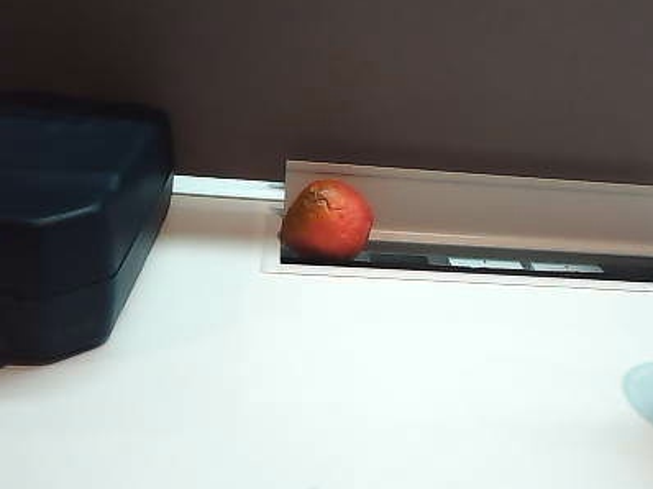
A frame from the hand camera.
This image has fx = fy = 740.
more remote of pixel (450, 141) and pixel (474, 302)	Pixel (450, 141).
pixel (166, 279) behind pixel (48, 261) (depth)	136 millimetres.
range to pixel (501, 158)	682 millimetres.
